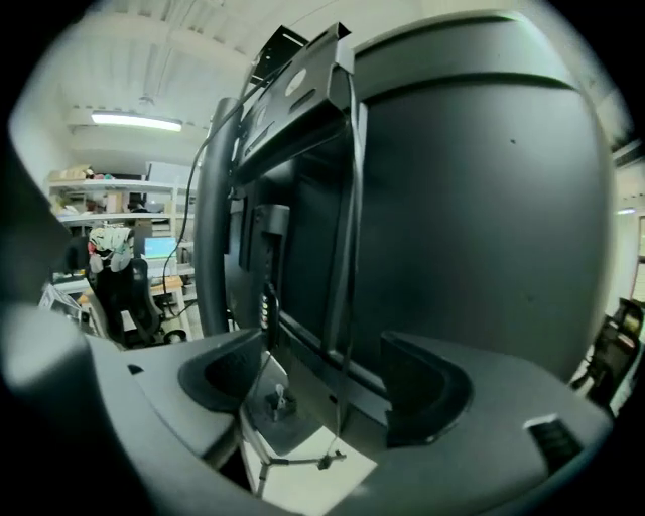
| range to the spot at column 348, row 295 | 0.164 metres |
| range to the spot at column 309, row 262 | 0.205 metres |
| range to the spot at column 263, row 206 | 0.238 metres |
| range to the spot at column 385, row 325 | 0.136 metres |
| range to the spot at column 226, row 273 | 0.447 metres |
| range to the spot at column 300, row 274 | 0.218 metres |
